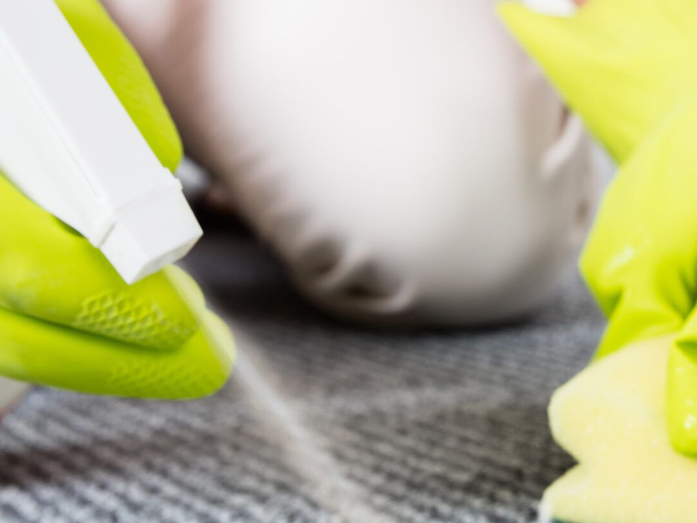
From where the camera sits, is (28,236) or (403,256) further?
(403,256)

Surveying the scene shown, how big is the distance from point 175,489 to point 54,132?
198 mm

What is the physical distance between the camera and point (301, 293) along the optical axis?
0.89 m

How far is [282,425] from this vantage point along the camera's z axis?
584 millimetres

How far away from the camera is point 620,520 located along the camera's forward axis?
1.32ft

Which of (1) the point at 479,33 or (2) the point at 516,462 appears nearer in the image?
(2) the point at 516,462

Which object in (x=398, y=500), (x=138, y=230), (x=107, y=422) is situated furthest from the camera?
(x=107, y=422)

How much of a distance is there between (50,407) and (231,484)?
0.56 ft

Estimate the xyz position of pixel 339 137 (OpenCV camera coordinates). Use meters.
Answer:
(0.00, -0.07, 0.74)

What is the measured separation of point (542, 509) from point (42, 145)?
0.19m

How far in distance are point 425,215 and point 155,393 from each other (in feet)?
1.17

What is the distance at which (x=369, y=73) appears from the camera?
2.41 feet

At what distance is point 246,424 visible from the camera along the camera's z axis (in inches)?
23.3

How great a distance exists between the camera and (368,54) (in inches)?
29.0

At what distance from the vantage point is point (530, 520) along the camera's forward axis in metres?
0.44

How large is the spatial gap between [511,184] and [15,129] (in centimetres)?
41

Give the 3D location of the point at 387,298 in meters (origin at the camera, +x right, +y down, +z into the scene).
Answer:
(0.02, 0.02, 0.76)

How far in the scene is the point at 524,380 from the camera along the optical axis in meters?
0.63

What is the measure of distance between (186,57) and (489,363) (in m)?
0.26

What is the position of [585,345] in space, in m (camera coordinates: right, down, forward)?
(0.13, 0.05, 0.68)

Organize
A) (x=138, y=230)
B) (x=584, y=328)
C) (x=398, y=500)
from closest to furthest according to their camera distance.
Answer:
(x=138, y=230) → (x=398, y=500) → (x=584, y=328)

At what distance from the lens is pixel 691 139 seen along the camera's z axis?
0.44 meters

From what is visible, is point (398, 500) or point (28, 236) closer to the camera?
point (28, 236)
